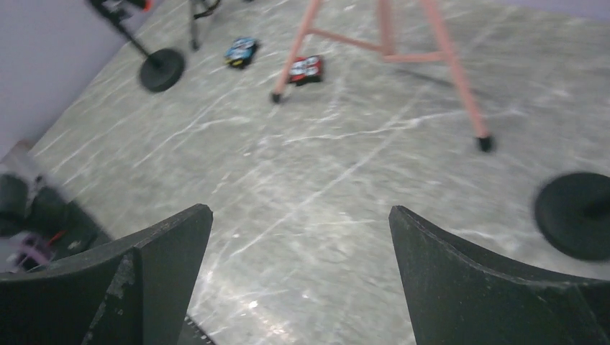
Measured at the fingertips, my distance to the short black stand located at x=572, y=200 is 397 mm.
